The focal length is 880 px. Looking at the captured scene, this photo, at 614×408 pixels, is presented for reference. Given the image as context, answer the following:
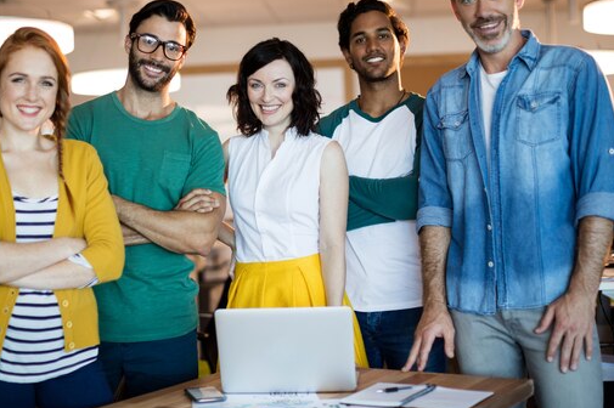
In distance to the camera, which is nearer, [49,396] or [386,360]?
[49,396]

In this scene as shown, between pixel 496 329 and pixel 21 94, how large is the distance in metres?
1.44

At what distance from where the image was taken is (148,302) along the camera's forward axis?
8.76 feet

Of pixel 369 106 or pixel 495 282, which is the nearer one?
pixel 495 282

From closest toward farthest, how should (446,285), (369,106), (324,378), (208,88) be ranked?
(324,378) → (446,285) → (369,106) → (208,88)

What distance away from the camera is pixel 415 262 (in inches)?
118

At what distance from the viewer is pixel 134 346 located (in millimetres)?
2661

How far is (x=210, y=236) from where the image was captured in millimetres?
2781

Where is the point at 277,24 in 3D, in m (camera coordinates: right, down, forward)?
(-0.35, -2.13, 10.44)

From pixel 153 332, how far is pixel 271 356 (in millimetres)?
670

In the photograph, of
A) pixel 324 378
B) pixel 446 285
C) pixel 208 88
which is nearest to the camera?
pixel 324 378

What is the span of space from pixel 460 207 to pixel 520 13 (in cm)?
813

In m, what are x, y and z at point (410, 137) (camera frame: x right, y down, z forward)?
(0.35, -0.23, 3.03)

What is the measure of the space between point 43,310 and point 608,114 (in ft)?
5.04

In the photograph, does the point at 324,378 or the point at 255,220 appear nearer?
the point at 324,378

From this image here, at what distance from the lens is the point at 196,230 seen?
271 cm

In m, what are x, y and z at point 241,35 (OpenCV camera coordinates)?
(-0.78, -2.00, 10.47)

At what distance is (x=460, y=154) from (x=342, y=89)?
26.4ft

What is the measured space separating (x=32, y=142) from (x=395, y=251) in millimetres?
1254

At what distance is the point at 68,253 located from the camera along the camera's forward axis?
89.1 inches

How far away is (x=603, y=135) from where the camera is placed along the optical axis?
229cm

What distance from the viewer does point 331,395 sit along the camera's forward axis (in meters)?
2.12

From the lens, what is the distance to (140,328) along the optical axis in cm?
265
